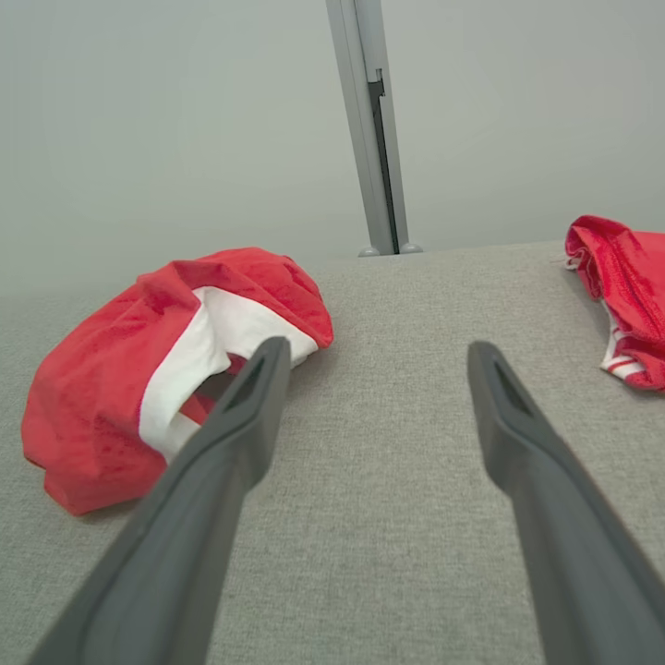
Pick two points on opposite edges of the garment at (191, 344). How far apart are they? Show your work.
Real size: about 17.5 cm
Endpoints: (40, 466), (293, 263)
Size in pixels = sqrt((293 - 40)^2 + (466 - 263)^2) = 324 px
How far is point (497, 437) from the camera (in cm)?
8.2
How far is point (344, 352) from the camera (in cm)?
30.7
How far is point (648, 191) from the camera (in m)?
0.634
